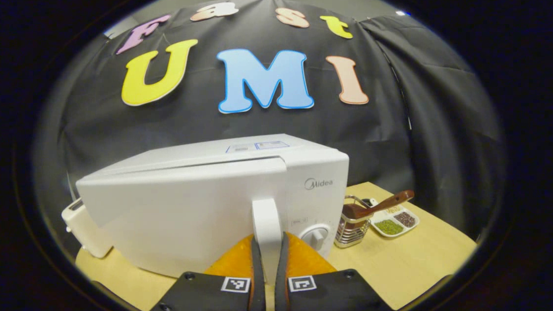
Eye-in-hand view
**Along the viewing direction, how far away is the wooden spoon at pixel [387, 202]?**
around 0.225 m

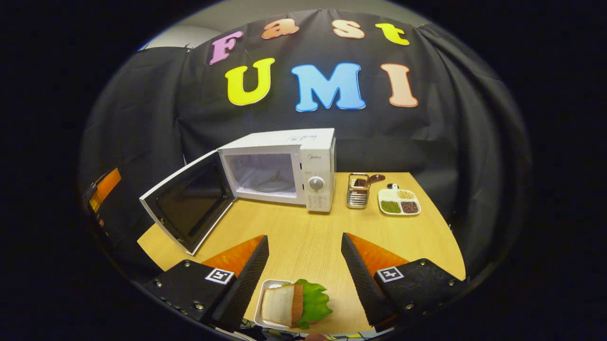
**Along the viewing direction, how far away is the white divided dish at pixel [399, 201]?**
around 0.447 m

